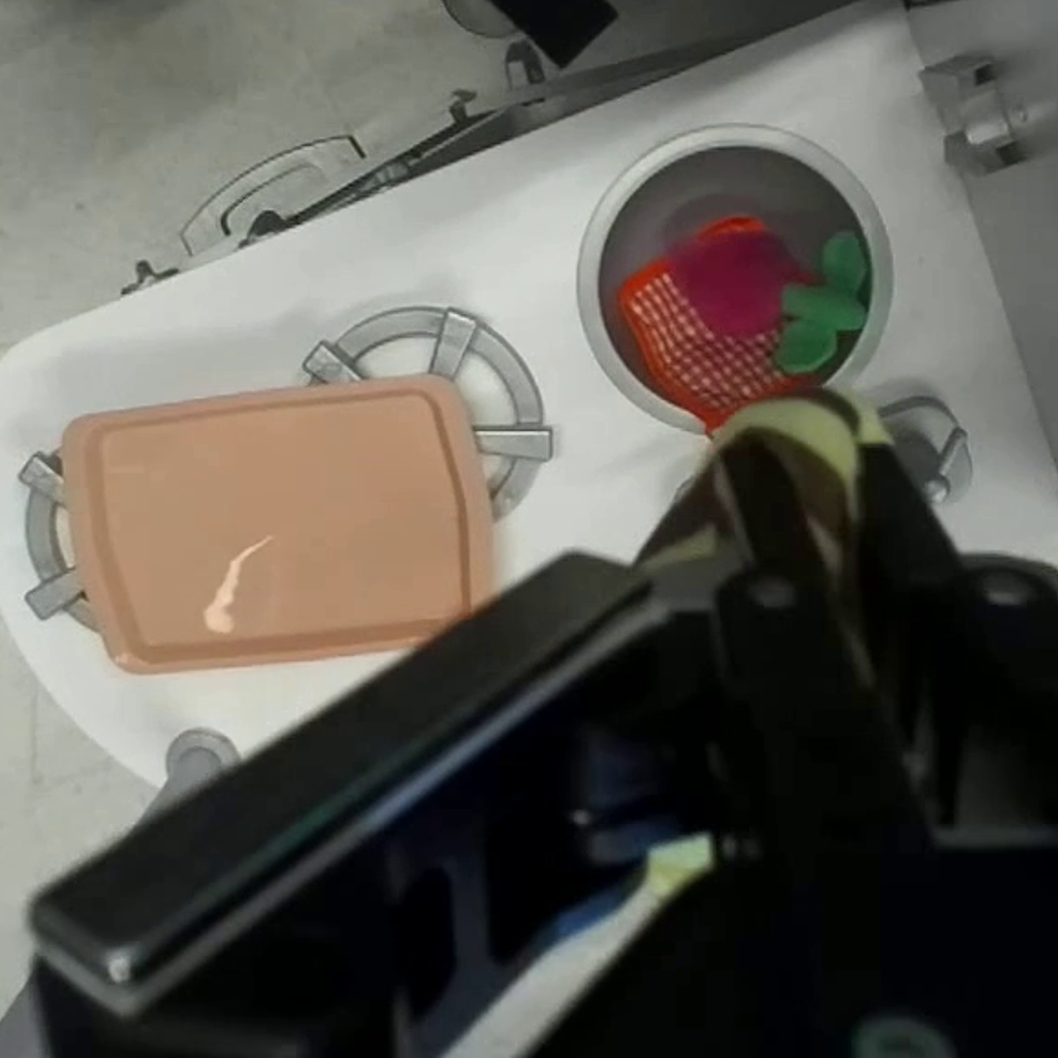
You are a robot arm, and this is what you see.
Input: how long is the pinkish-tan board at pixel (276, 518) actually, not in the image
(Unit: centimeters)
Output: Best guess, 23.5 cm.
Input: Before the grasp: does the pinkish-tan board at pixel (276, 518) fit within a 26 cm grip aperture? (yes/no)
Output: yes
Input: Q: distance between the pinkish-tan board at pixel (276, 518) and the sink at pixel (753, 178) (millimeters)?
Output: Just about 313 mm.
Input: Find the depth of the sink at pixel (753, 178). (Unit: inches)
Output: It's roughly 27.4 in from the lens.
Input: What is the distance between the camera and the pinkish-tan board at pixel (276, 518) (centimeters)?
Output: That's 72.5 cm.
